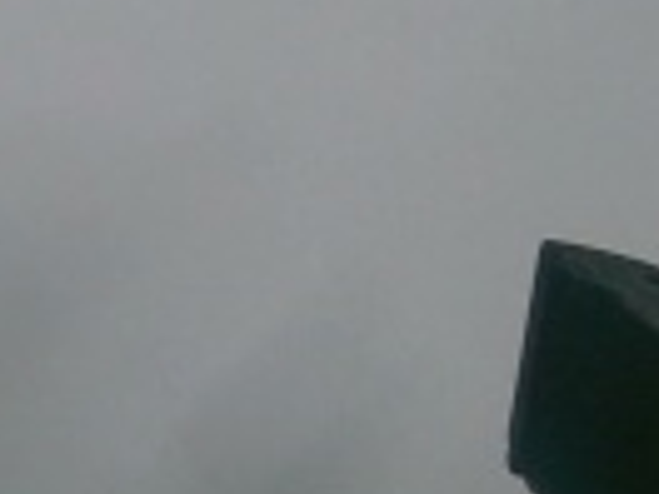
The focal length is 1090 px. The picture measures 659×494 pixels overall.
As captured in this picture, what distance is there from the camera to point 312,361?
17.1 cm

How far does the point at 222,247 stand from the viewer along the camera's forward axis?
0.586 feet

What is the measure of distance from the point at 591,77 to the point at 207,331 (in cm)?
9.9

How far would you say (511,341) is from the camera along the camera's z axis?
184 millimetres

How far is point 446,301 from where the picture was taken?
0.607 ft

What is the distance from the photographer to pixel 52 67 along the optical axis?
0.190 m

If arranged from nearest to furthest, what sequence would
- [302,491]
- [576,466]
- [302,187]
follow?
[576,466] → [302,491] → [302,187]

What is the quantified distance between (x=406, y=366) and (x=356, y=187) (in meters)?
0.035

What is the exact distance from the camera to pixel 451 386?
176mm

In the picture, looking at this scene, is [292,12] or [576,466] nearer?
[576,466]

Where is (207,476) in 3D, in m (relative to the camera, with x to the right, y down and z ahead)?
(-0.018, 0.033, 0.155)

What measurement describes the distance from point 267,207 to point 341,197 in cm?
1.4

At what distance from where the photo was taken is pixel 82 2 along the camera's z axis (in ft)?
0.659

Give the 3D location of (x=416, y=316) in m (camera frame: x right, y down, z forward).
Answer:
(0.013, 0.011, 0.182)

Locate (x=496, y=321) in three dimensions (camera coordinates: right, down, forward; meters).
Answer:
(0.025, 0.012, 0.186)

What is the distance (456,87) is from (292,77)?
3.2 cm

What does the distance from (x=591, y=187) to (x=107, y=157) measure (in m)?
0.087

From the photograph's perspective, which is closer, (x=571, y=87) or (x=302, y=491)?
(x=302, y=491)

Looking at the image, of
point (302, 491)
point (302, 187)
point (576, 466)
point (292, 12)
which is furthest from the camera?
point (292, 12)

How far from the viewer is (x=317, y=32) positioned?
0.213m

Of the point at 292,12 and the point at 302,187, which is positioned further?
the point at 292,12

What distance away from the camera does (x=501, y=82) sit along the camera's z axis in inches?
8.59

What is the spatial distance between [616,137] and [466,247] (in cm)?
4.3
